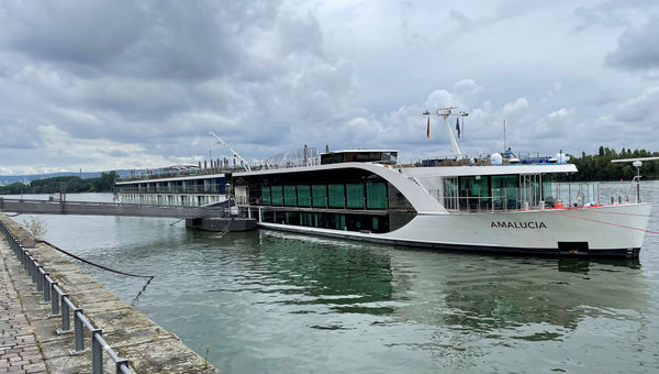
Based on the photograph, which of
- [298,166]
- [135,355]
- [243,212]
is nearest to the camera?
[135,355]

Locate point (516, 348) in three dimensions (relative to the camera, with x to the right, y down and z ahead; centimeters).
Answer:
(455, 391, 1056)

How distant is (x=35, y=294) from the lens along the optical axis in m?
10.1

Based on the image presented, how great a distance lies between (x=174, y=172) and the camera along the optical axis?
75.3m

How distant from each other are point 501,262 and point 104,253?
2472cm

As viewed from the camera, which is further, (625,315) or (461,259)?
(461,259)

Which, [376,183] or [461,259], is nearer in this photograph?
[461,259]

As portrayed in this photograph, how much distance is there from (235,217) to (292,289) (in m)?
25.6

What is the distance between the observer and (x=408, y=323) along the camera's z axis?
1252cm

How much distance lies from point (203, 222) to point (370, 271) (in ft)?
83.0

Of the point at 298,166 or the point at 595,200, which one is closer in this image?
the point at 595,200

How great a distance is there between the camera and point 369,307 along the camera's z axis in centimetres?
1415

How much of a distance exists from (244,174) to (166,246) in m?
14.1

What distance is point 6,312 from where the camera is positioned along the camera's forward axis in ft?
28.3

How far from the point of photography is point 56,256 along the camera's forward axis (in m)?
15.4

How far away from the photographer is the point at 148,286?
1825 centimetres

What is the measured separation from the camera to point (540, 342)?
10.9m

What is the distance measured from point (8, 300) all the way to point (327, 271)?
12.6 meters

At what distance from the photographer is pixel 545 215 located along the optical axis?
811 inches

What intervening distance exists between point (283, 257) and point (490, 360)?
15.5 m

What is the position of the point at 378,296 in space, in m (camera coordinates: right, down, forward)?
(1.74, 3.88, 15.42)

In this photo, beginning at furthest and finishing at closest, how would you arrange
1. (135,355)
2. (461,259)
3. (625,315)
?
(461,259)
(625,315)
(135,355)

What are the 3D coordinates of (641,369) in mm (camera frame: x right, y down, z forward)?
(6740, 3921, 9367)
